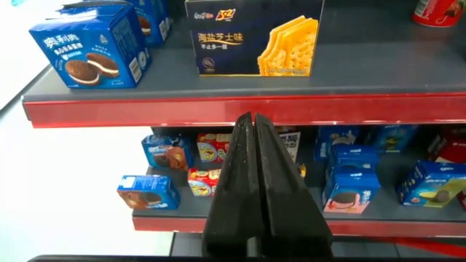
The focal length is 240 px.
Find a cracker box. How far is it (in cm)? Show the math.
Location: (255, 35)
Edges: (192, 38), (316, 38)
Span in the image = 316 − 192 = 124 px
Actual span ≈ 12.0 cm
Depth = focal length × actual span ÷ span in the image = 240 × 12.0 ÷ 124 = 23.2 cm
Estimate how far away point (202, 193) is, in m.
0.63
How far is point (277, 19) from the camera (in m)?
0.22
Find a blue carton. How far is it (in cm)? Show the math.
Location: (148, 192)
Edges: (118, 192), (178, 192)
Span in the image = 178 − 118 = 60 px
Actual span ≈ 14.5 cm
Depth = focal length × actual span ÷ span in the image = 240 × 14.5 ÷ 60 = 58.0 cm
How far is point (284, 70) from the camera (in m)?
0.25
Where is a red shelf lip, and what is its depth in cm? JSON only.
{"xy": [416, 108], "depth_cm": 23.7}
